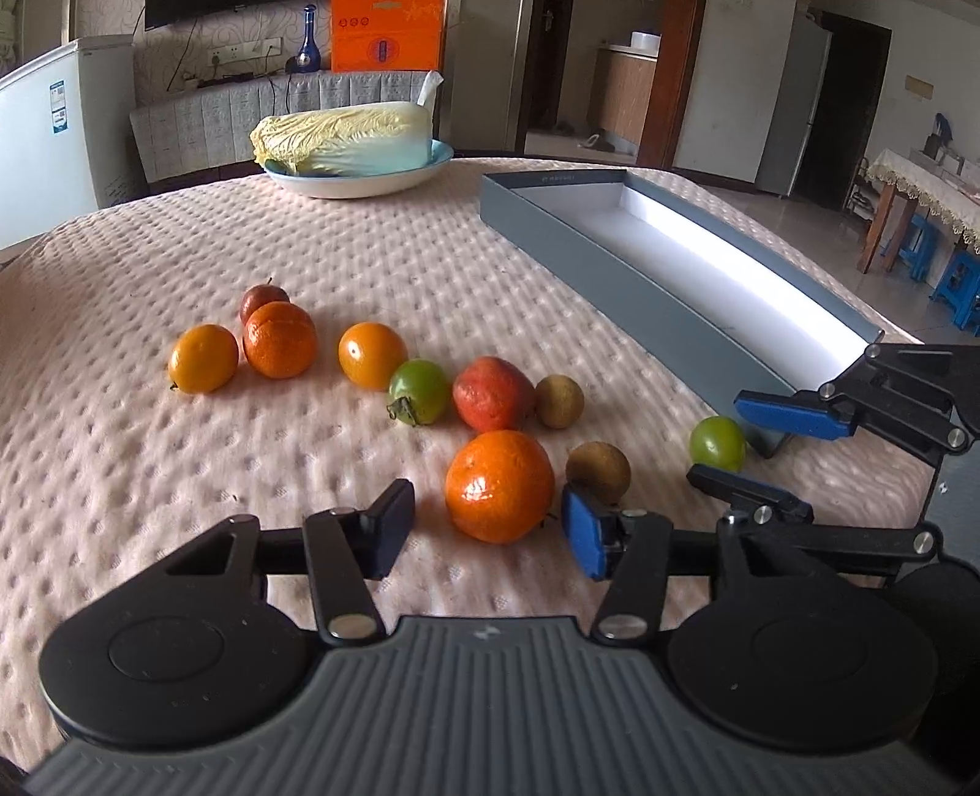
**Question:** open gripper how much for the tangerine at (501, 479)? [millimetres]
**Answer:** 39 mm

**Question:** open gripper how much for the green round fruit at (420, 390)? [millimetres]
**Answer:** 26 mm

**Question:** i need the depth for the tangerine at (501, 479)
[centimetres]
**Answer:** 14.3 cm

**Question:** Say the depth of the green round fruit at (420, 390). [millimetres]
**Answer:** 188 mm

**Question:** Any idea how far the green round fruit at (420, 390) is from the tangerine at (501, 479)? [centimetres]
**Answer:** 6.2 cm

